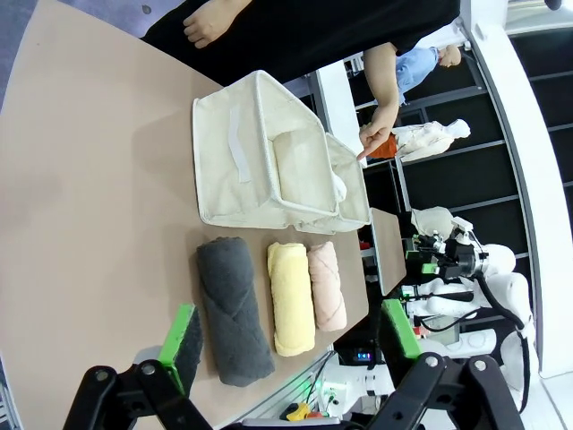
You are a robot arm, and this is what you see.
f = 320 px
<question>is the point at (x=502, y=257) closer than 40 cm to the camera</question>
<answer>No</answer>
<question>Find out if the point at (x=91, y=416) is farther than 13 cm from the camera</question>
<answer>No</answer>
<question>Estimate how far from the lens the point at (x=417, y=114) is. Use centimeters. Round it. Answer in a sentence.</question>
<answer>The z-distance from the camera to the point at (x=417, y=114) is 439 cm.</answer>
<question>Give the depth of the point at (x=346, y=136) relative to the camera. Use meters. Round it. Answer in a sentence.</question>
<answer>The point at (x=346, y=136) has a depth from the camera of 1.45 m.</answer>
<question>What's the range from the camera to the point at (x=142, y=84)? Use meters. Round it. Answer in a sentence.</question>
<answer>The distance between the lens and the point at (x=142, y=84) is 0.42 m.</answer>
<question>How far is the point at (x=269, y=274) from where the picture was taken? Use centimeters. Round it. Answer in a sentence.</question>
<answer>From the viewpoint of this photo, the point at (x=269, y=274) is 62 cm away.</answer>
